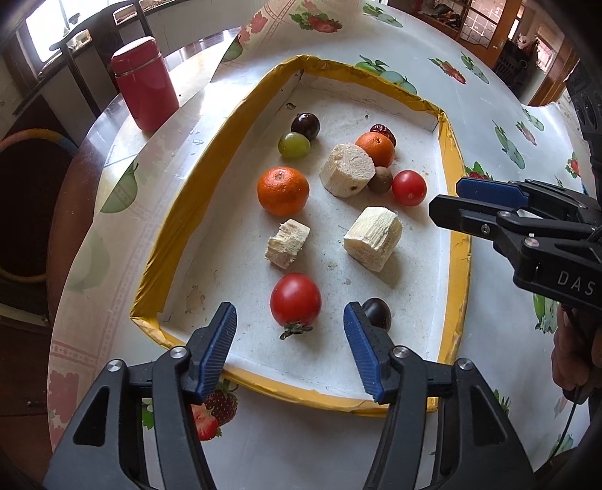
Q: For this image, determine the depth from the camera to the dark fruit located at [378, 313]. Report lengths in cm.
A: ~12.4 cm
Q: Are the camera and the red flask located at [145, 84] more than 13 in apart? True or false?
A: false
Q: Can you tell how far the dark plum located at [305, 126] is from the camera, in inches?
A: ~7.1 in
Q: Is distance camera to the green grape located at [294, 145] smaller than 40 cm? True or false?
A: true
